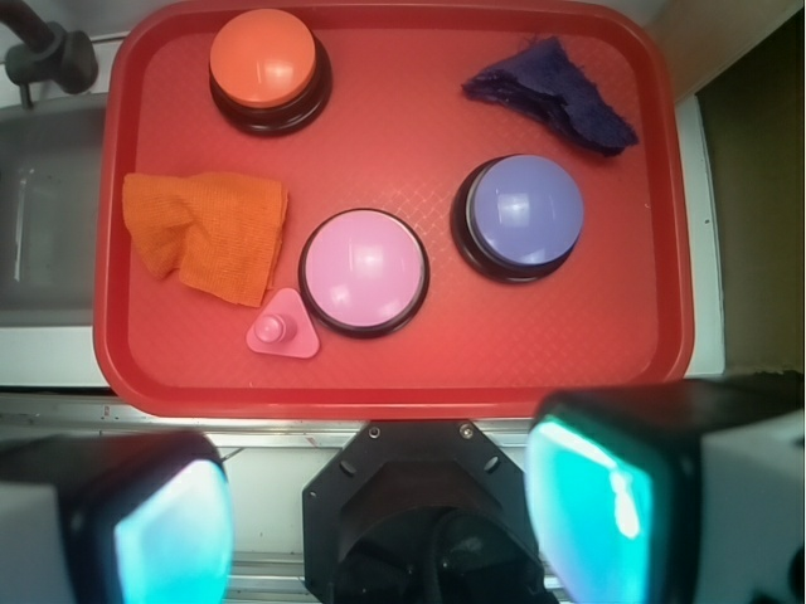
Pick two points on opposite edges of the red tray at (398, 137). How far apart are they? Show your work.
True span: about 40.1 cm
Edge pixels: (101, 209), (684, 209)
Span in the image = 684 - 101 = 583 px
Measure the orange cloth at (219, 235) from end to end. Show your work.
True span: about 9.5 cm
Edge pixels: (123, 217), (279, 247)
Span in the image = sqrt((279 - 123)^2 + (247 - 217)^2) = 159 px
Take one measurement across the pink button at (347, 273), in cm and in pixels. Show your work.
True span: about 7.9 cm
Edge pixels: (300, 273), (427, 273)
Span in the image = 427 - 300 = 127 px
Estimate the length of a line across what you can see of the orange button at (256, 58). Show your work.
True span: about 6.8 cm
Edge pixels: (210, 58), (314, 58)
Span in the image = 314 - 210 = 104 px
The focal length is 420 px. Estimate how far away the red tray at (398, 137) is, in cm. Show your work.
Distance = focal length * true span / span in the image = 420 * 40.1 / 583 = 28.9 cm
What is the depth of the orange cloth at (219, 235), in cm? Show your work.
Distance = focal length * true span / span in the image = 420 * 9.5 / 159 = 25.1 cm
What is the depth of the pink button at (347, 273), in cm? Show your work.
Distance = focal length * true span / span in the image = 420 * 7.9 / 127 = 26.1 cm
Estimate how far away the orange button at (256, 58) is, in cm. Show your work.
Distance = focal length * true span / span in the image = 420 * 6.8 / 104 = 27.5 cm
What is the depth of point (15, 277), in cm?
28.2
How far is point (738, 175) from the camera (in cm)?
27.8
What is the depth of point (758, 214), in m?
0.263
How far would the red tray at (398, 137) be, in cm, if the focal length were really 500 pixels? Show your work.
Distance = focal length * true span / span in the image = 500 * 40.1 / 583 = 34.4 cm
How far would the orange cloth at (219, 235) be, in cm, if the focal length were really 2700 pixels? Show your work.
Distance = focal length * true span / span in the image = 2700 * 9.5 / 159 = 161.3 cm
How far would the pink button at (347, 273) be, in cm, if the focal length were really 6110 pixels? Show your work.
Distance = focal length * true span / span in the image = 6110 * 7.9 / 127 = 380.1 cm
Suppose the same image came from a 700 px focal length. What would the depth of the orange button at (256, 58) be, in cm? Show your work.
Distance = focal length * true span / span in the image = 700 * 6.8 / 104 = 45.8 cm
